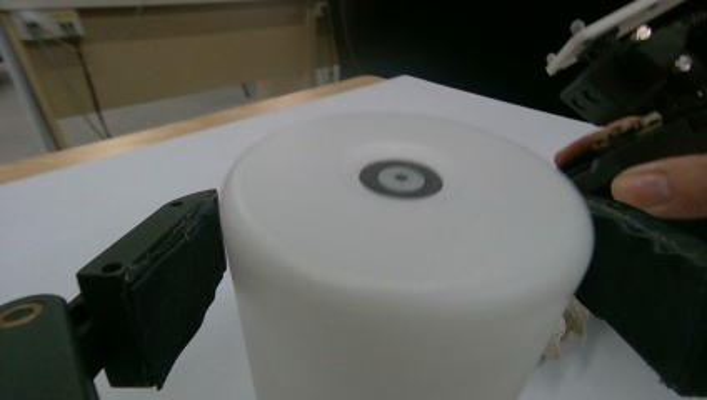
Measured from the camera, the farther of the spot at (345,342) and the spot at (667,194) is the spot at (667,194).
